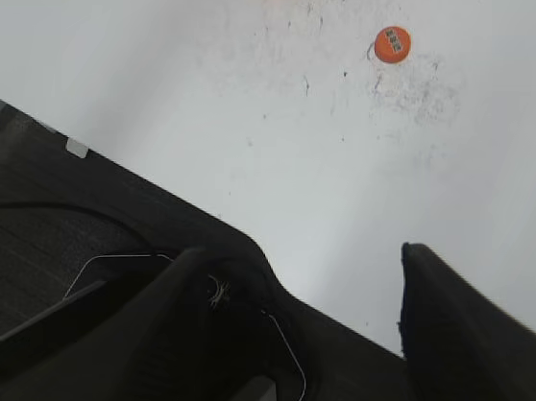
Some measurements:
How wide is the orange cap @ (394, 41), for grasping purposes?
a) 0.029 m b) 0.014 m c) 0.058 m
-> a
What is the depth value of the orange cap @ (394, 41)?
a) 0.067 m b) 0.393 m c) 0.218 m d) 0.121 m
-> b
